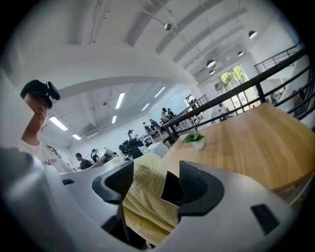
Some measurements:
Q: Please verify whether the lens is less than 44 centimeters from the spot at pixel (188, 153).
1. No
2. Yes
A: 1. No
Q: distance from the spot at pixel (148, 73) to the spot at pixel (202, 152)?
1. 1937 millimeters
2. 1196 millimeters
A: 1. 1937 millimeters
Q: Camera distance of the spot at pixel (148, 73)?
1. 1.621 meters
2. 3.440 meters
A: 1. 1.621 meters
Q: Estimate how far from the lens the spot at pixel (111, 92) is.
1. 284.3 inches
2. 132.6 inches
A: 2. 132.6 inches
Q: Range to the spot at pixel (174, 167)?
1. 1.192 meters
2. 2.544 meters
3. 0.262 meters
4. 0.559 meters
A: 4. 0.559 meters
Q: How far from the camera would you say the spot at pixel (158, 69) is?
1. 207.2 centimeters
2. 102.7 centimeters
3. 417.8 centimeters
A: 1. 207.2 centimeters
